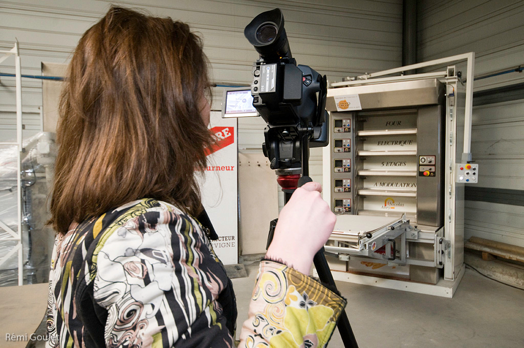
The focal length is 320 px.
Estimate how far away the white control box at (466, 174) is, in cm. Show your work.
Edges: (455, 173), (478, 173)
Actual size ~ 20.2 cm
Size in pixels = 478 - 455 = 23 px
Distance = focal length * actual size / size in pixels = 320 * 20.2 / 23 = 281.0 cm
